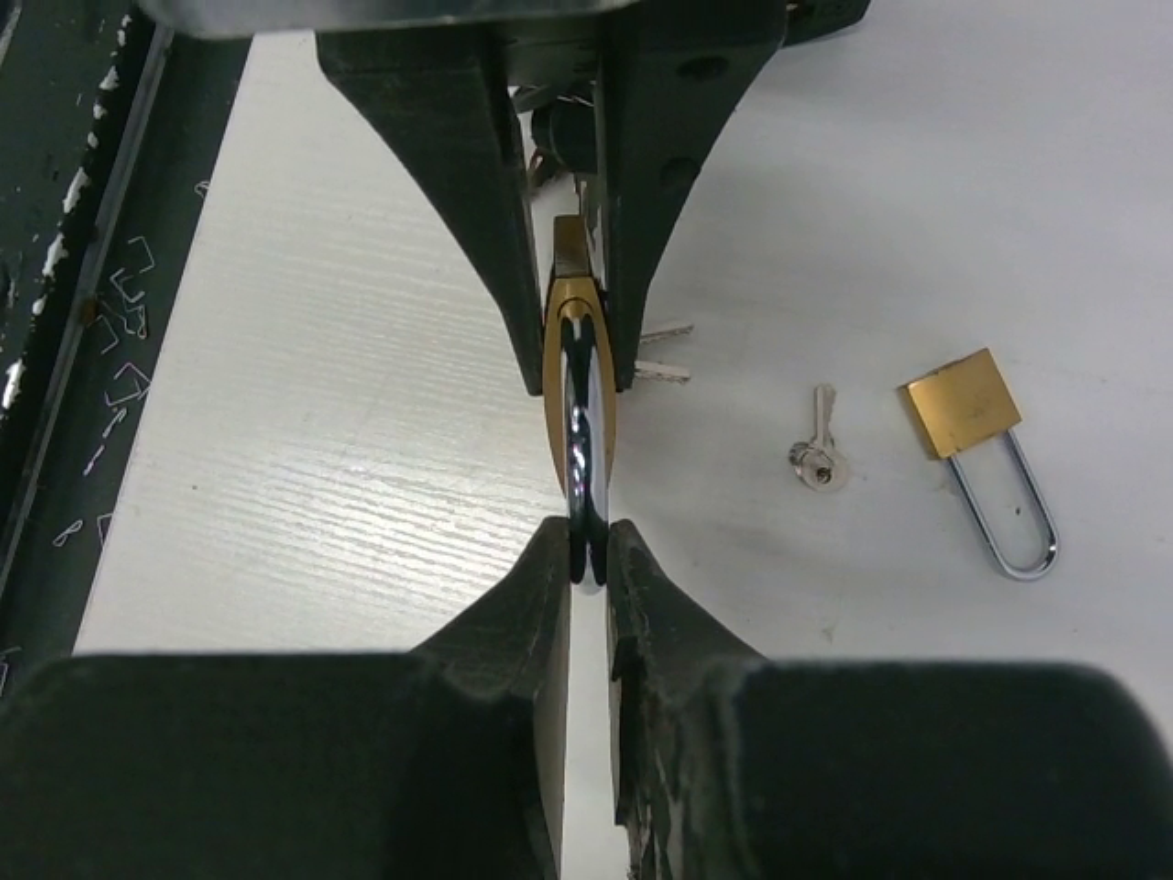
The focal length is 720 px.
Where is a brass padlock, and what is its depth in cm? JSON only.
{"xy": [963, 404], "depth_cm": 22.0}
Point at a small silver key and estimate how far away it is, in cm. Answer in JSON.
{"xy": [816, 459], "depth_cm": 22.8}
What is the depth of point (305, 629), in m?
0.230
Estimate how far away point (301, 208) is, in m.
0.246
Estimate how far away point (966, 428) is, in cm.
22.0
